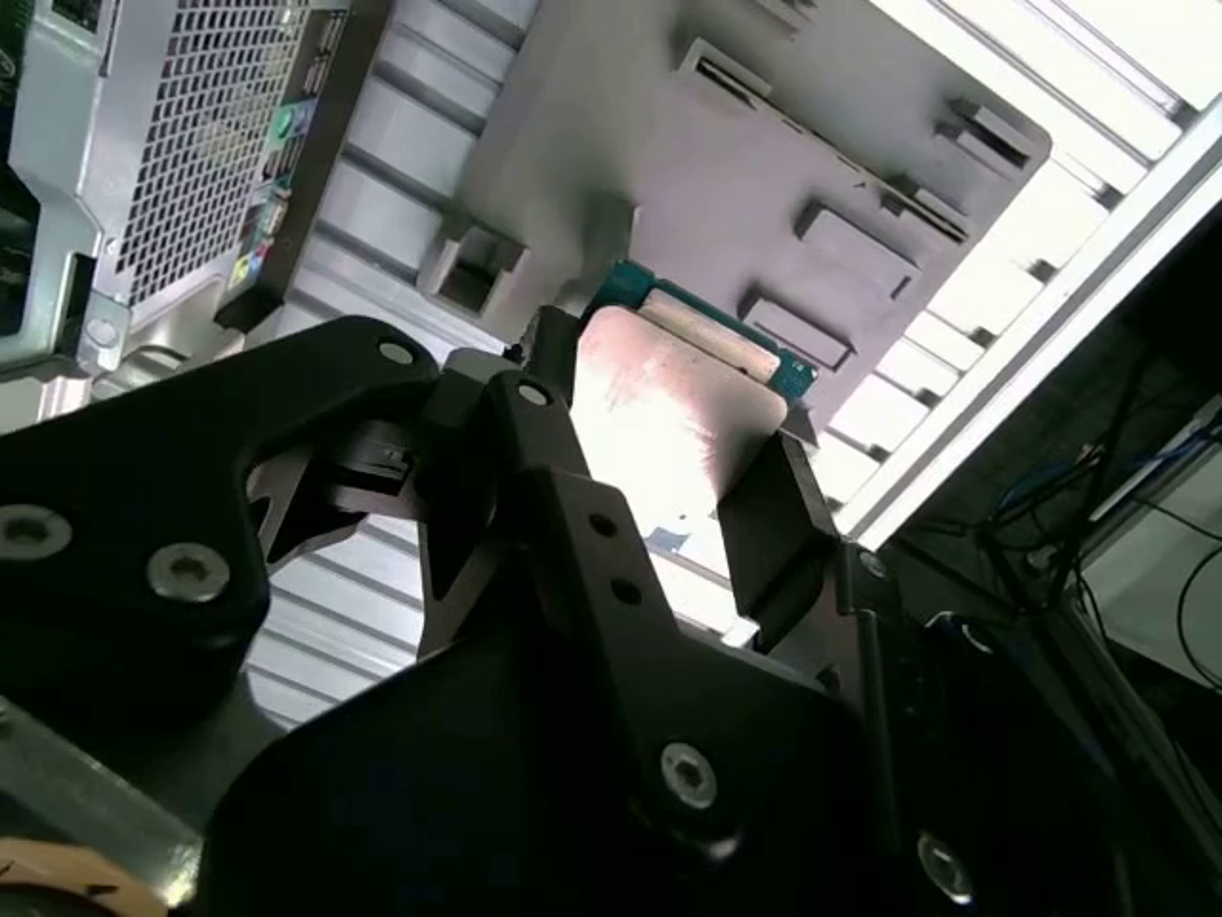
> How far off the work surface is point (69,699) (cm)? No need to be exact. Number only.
31
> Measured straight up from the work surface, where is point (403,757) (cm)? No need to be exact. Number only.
31
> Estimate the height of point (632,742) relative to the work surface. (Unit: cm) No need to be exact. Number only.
31
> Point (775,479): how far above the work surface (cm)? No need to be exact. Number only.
23
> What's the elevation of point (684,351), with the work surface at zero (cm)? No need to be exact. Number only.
22
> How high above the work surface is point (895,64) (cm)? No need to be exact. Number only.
0
